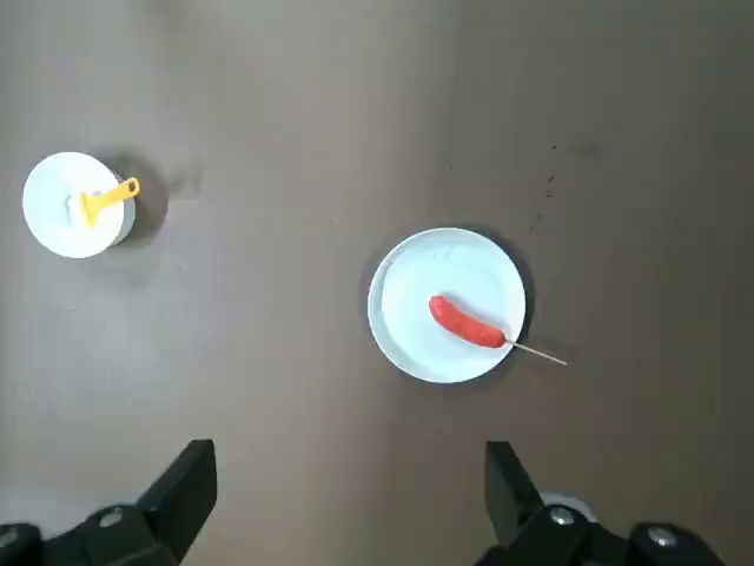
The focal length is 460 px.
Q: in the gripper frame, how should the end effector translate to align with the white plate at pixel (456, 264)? 99 mm to the right, then 34 mm up
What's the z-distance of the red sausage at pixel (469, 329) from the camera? approximately 524 mm
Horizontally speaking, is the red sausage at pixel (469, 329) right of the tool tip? yes
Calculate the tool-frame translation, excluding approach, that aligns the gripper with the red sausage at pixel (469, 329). 111 mm to the right, then 39 mm down
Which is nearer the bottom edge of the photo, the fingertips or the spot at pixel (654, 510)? the spot at pixel (654, 510)
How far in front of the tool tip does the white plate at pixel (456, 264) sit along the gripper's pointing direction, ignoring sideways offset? approximately 392 mm
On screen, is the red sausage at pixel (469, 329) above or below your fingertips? above
